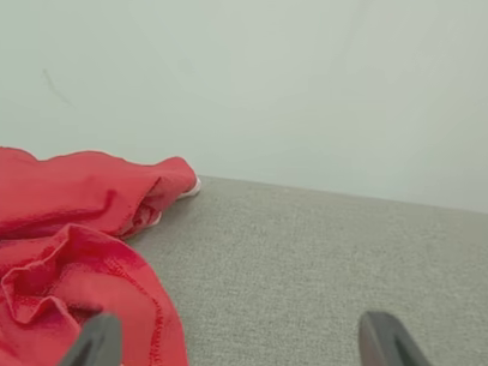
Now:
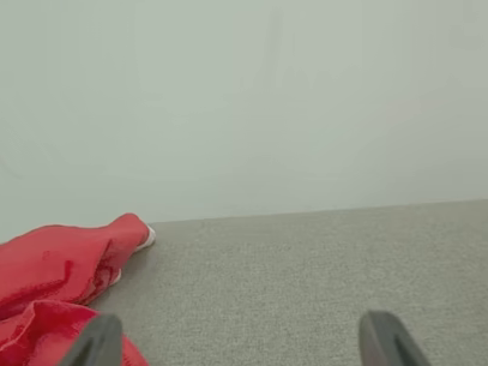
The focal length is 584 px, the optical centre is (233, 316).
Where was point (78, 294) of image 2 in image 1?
[115, 228]
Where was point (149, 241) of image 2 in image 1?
[194, 190]
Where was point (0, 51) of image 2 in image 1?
out of view
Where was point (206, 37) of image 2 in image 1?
out of view
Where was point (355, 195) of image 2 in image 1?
[412, 190]
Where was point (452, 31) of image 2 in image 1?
out of view
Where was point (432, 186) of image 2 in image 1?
out of view
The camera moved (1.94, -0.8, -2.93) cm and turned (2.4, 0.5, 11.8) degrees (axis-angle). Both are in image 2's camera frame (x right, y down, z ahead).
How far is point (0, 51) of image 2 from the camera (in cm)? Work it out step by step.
Match in image 1: out of view, so can't triangulate
Estimated depth ~ 60.6 cm
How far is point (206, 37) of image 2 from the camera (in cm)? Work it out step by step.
Match in image 1: out of view, so can't triangulate
Estimated depth ~ 59.3 cm
